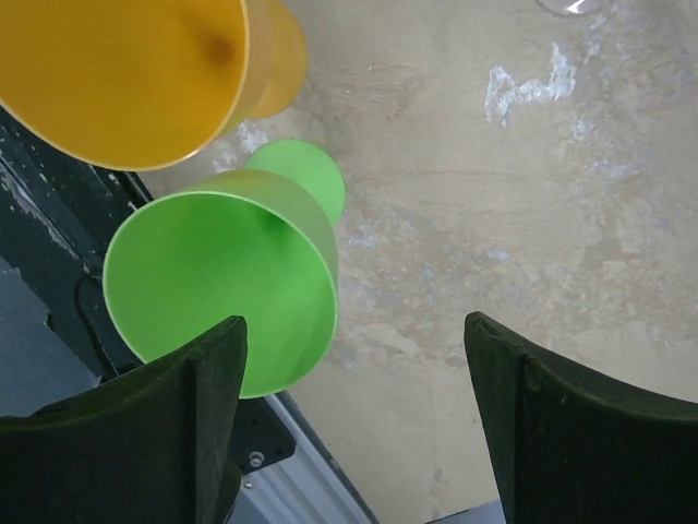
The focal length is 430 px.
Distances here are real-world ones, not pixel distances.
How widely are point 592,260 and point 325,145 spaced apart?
0.708 feet

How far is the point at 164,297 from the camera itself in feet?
0.592

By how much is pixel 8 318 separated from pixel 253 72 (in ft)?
1.117

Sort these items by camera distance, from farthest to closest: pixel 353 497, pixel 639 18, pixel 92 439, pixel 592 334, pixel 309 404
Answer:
pixel 353 497, pixel 309 404, pixel 592 334, pixel 639 18, pixel 92 439

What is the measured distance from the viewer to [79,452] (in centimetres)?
5.9

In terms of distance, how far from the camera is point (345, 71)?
0.273 m

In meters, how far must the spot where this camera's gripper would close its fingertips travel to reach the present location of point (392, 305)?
0.192

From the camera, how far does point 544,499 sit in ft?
0.276

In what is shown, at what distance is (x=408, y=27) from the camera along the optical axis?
0.861 ft

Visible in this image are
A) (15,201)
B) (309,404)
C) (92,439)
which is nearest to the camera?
(92,439)

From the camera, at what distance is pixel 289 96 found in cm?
27.6

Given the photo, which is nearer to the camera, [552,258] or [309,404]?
[552,258]

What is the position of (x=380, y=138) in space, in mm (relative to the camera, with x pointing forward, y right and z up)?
(289, 16, 87)

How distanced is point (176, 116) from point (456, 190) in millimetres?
194

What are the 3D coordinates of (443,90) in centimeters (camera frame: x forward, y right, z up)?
(27.6, 5.6, 11.5)

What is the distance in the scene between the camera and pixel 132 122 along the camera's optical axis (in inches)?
6.24

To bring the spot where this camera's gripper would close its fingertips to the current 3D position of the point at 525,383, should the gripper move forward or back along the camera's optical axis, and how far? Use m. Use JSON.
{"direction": "back", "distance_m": 0.057}

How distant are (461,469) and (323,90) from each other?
35.8 centimetres

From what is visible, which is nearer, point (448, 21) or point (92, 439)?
point (92, 439)

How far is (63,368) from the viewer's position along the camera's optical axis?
1.185 ft

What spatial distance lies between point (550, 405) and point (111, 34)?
194 millimetres

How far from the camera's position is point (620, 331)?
34.4 cm

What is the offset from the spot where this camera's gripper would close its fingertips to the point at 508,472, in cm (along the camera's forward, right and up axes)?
(-4.5, 3.9, -3.4)

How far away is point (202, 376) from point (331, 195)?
21.3cm

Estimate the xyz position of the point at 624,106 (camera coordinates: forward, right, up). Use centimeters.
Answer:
(27.7, 17.6, 10.6)

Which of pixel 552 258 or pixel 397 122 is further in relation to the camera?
pixel 552 258

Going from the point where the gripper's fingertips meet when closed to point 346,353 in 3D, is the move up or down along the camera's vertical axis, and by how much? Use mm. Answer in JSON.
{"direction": "down", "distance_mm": 55}
